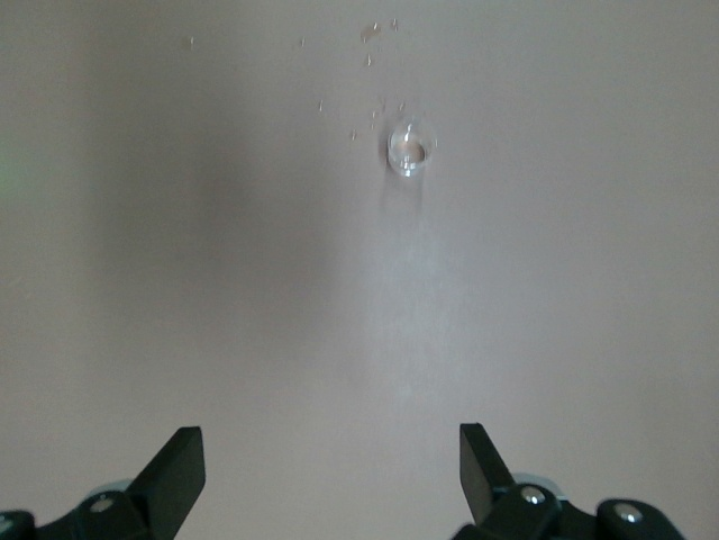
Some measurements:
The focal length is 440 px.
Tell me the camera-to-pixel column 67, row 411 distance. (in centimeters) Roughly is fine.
53
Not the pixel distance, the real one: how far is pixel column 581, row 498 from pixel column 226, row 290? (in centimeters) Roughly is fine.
50
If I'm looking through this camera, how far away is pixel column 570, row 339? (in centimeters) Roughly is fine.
52
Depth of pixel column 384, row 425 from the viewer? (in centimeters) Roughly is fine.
52
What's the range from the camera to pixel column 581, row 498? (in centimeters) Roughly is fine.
53
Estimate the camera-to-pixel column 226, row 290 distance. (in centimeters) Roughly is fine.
52
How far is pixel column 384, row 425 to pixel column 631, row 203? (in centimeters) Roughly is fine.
40
